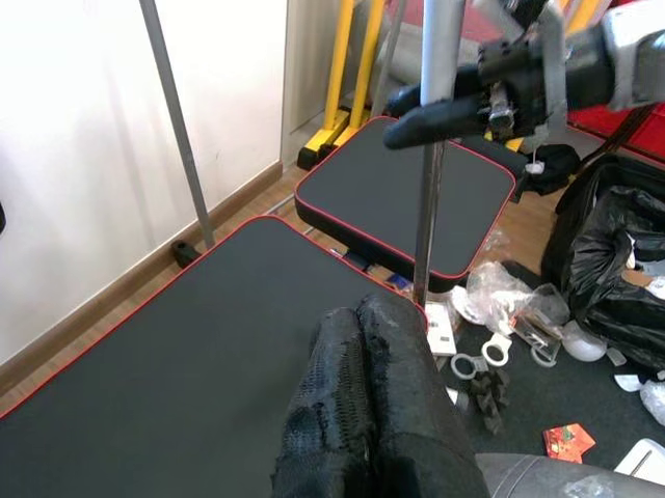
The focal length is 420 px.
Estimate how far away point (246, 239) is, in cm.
55.0
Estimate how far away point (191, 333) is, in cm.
45.6
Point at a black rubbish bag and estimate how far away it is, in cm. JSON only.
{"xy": [617, 310], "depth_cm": 97.6}
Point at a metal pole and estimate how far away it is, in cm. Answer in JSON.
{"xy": [151, 18], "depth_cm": 59.9}
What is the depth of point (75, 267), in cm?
82.5
